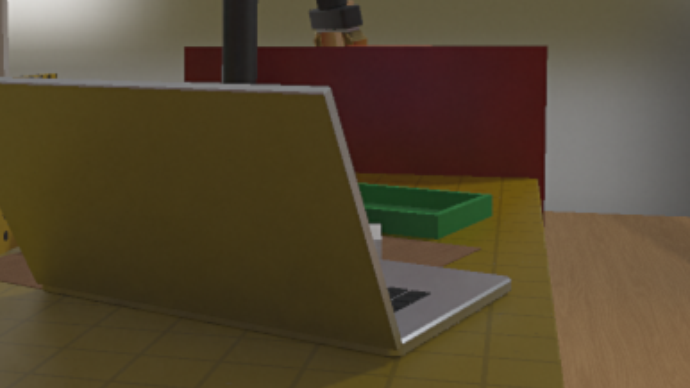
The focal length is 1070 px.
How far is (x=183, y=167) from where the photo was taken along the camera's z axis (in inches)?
27.90

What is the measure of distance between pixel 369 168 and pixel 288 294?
0.889 metres

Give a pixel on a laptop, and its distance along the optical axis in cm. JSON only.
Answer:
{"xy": [202, 208], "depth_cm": 72.7}

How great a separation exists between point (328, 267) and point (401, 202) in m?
0.621

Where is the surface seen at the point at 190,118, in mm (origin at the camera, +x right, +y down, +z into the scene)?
(-98, -48, 676)

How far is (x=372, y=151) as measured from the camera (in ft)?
5.313

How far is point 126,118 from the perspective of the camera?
0.703 meters

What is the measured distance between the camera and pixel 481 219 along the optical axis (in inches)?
49.32

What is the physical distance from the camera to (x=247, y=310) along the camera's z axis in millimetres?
777

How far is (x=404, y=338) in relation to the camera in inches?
29.30

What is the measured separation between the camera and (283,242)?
2.339ft

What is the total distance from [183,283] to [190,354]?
0.242 ft

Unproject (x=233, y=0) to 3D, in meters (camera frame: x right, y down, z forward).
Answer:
(-0.157, -0.274, 1.499)

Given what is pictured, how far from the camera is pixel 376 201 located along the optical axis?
1339 millimetres

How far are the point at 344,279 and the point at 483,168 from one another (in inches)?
36.04
